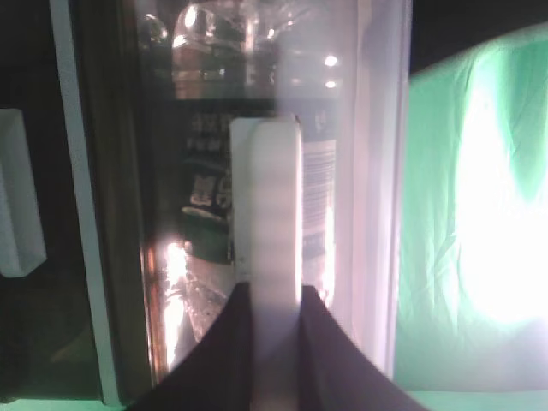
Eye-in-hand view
Range to the spot at pixel column 503, row 348? [m] Digits only.
0.573
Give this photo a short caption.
Gripper close to a shiny clear package
Camera distance of the spot near column 266, row 215? [m] Digits only.
0.096
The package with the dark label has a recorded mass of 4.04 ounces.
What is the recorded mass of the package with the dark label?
4.04 ounces
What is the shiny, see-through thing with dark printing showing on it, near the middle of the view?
It looks like a clear plastic package or container with a dark printed label.
Is it the spot at pixel column 74, row 53 or the spot at pixel column 468, row 202 that's farther from the camera?
spot at pixel column 468, row 202
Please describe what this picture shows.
A blurry close-up shows a pale upright bar and dark gripper parts in front of a shiny clear package with a dark label, with a bright green surface to the right.
